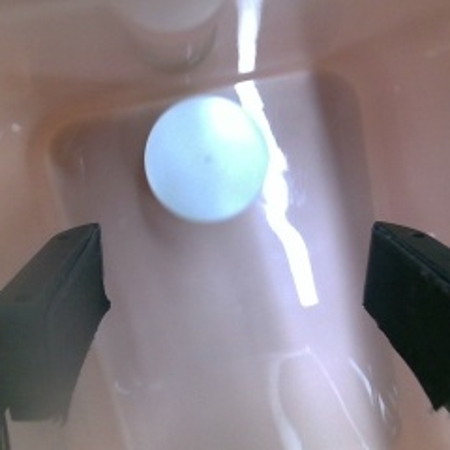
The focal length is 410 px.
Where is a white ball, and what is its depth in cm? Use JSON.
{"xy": [207, 154], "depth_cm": 13.5}
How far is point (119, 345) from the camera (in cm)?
19.9
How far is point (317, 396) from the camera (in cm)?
20.8
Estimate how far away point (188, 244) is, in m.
0.191
